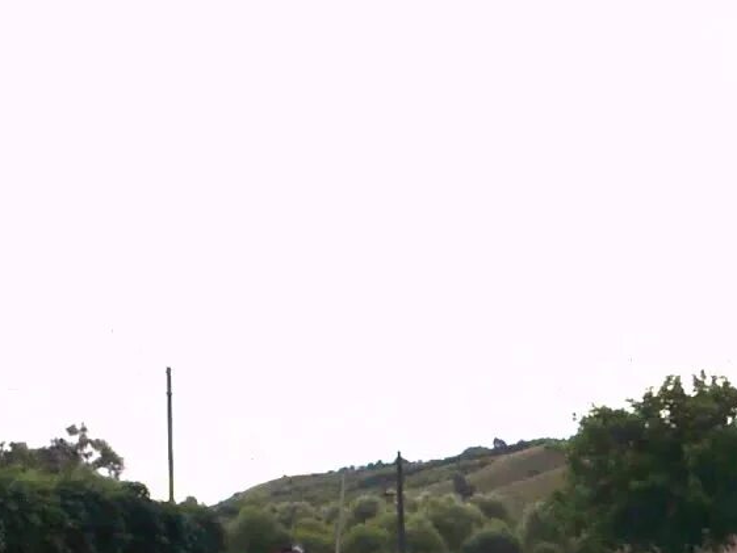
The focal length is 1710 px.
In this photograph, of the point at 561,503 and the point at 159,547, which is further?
the point at 561,503

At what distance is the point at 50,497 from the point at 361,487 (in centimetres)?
3417

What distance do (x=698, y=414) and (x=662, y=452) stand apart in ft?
4.77

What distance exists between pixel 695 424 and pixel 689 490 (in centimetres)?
178

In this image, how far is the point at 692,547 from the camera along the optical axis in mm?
44324

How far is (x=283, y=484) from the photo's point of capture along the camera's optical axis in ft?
141

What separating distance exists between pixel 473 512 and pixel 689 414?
977cm

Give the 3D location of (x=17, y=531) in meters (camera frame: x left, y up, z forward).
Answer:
(3.73, -2.73, 18.57)

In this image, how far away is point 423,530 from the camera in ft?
160

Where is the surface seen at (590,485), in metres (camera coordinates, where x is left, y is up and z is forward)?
(-5.95, -5.61, 45.42)

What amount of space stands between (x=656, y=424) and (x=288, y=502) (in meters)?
9.90

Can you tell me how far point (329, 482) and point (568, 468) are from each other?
977cm

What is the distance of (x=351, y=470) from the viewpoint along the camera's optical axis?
177 ft

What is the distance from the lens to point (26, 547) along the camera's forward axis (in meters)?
19.0

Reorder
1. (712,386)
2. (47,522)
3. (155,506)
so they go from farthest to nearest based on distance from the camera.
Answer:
1. (712,386)
2. (155,506)
3. (47,522)

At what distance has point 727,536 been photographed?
4416 centimetres

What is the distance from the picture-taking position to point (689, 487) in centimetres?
4369

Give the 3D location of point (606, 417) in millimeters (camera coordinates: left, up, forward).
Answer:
(-6343, -3756, 45237)

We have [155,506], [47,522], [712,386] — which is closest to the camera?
[47,522]

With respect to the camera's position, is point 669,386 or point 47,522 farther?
point 669,386

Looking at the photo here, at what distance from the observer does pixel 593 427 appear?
45.3 meters

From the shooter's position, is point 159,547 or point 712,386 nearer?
point 159,547

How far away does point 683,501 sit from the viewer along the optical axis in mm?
43812
